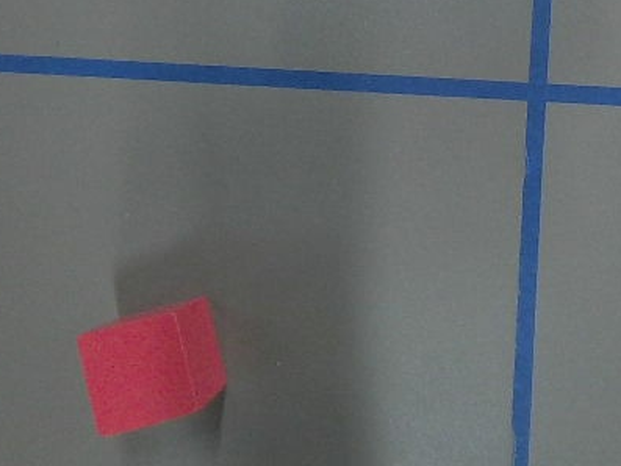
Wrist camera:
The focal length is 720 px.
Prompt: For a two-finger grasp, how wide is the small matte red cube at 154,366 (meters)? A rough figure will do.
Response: 0.07 m

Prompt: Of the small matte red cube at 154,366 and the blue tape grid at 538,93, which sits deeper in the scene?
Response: the blue tape grid

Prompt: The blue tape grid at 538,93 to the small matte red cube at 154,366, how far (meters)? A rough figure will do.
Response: 0.24 m

